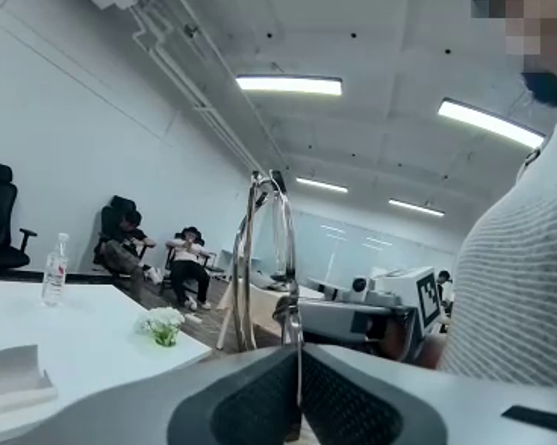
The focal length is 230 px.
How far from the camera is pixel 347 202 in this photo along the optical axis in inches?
212.58

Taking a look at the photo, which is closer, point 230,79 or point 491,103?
point 491,103

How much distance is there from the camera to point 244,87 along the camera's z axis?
8.142 feet

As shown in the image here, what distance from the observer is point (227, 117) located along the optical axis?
3860 mm

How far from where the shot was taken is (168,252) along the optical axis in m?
3.53

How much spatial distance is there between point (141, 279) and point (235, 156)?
348.2 cm

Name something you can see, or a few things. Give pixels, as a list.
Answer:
- glasses (291, 321)

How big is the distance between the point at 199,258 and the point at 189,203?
103.6 centimetres

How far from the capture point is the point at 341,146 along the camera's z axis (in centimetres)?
469.0

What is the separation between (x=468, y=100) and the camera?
221.4cm

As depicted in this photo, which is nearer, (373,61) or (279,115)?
(373,61)

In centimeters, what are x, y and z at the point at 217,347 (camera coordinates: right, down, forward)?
(-61.9, 122.9, 204.3)

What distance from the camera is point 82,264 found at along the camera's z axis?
2.33m

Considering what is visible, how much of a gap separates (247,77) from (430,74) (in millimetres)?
2202

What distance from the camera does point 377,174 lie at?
4.84m

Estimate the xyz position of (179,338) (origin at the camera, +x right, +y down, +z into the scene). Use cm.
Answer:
(-33.8, 38.6, 68.5)

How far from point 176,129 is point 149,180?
2.986 feet

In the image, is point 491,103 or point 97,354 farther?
point 491,103
